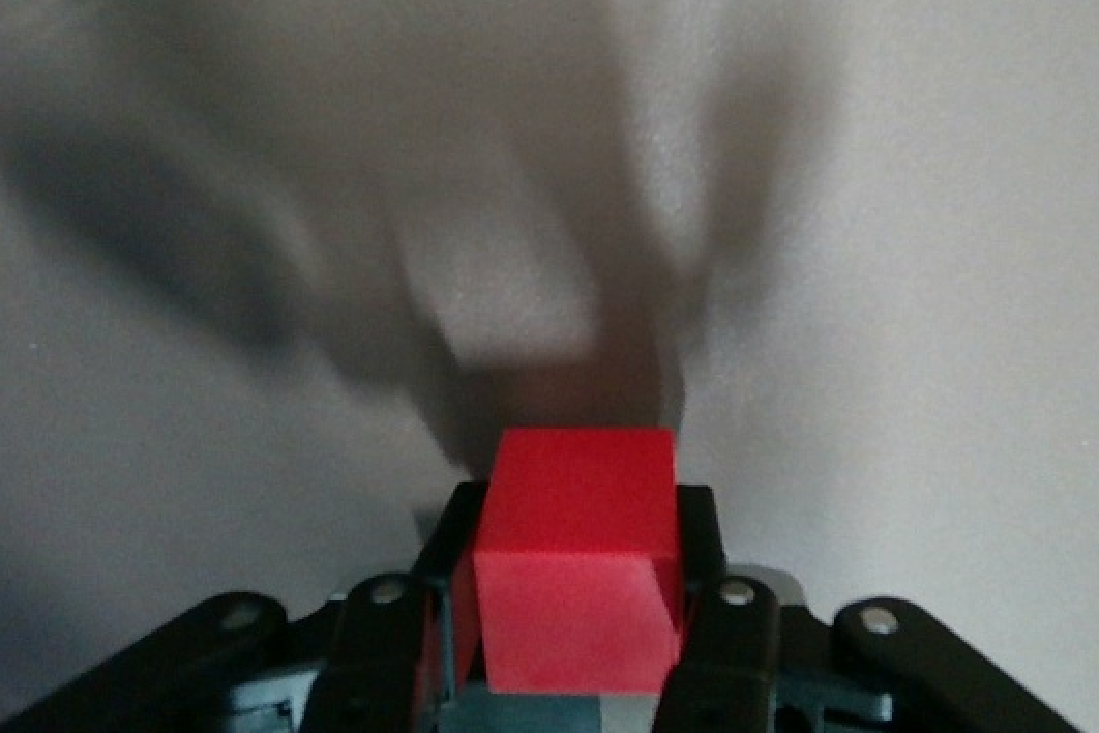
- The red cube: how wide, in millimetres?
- 33 mm
